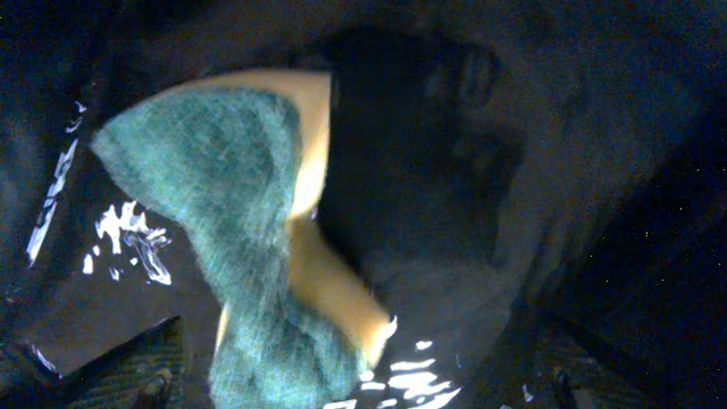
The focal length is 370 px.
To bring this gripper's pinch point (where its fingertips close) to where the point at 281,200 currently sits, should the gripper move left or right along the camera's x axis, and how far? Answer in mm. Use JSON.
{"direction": "left", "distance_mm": 17}

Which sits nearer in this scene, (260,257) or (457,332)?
(260,257)

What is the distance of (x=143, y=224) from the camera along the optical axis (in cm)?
11.6

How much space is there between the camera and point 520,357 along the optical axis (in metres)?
0.132

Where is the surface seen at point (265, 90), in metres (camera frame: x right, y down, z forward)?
(-0.019, -0.022, 0.072)

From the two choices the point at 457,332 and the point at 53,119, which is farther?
the point at 457,332

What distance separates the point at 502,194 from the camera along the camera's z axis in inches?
4.40

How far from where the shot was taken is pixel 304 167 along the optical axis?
86 millimetres

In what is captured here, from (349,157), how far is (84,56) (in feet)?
0.246

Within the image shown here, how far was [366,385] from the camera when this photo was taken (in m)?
0.137

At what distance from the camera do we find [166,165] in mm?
77

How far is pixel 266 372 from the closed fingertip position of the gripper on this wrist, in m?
0.029

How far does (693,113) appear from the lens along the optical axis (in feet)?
0.334

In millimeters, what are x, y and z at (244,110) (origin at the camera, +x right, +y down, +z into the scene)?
(-24, -19, 73)

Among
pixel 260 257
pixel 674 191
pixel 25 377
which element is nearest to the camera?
pixel 260 257

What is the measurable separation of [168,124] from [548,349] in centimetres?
9.8

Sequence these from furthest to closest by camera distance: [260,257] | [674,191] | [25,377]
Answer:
1. [25,377]
2. [674,191]
3. [260,257]

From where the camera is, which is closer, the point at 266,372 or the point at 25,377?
the point at 266,372

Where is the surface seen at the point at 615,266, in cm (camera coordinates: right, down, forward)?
(8.2, 2.0, 11.9)

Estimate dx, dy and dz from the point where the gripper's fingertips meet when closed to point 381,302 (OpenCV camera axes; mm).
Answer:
(7, -1, 30)

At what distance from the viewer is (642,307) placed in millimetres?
113

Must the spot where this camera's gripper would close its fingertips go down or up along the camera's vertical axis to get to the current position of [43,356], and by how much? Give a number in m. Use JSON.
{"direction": "down", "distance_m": 0.022}

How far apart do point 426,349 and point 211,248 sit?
0.084m

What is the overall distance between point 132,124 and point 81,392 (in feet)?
0.164

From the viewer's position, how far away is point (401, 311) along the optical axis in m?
0.126

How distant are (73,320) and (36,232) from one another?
35mm

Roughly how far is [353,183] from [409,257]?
3.1 cm
